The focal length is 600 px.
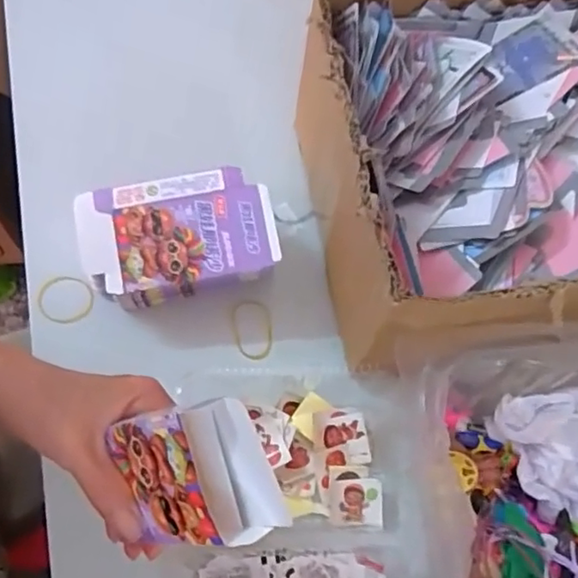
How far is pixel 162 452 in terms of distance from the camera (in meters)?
0.278

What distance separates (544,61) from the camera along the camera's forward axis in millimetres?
485

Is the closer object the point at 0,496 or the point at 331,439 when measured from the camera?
the point at 331,439

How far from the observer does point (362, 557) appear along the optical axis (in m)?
0.417

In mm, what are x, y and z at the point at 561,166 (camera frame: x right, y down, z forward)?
(199, -89, 464)

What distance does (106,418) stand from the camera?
0.306 m

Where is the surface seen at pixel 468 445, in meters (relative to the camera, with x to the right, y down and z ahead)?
(0.125, 0.112, 0.424)

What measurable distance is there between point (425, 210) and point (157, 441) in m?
0.272

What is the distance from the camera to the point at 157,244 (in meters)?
0.449

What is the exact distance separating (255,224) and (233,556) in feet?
0.793

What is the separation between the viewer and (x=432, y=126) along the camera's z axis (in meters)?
0.449

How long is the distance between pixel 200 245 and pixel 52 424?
18.9 cm

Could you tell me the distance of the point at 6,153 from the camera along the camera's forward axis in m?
0.896

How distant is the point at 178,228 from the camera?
1.479ft

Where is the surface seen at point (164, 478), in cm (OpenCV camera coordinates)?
(-6.1, 9.3, 28.1)

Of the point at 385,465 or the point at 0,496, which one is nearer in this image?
the point at 385,465

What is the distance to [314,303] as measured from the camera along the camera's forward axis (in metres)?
0.508

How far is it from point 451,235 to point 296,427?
6.99 inches

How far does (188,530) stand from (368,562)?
0.191 meters

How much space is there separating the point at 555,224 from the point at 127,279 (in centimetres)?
31.3
